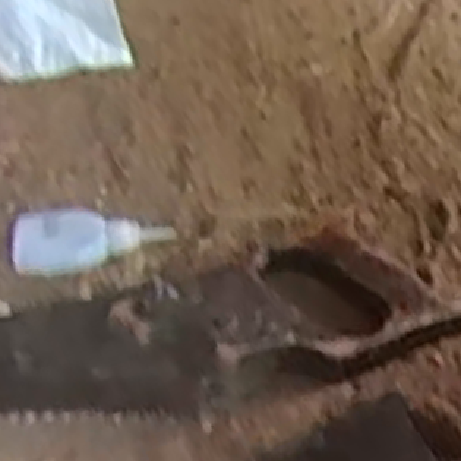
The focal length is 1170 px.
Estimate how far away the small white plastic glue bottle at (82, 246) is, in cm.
61.4
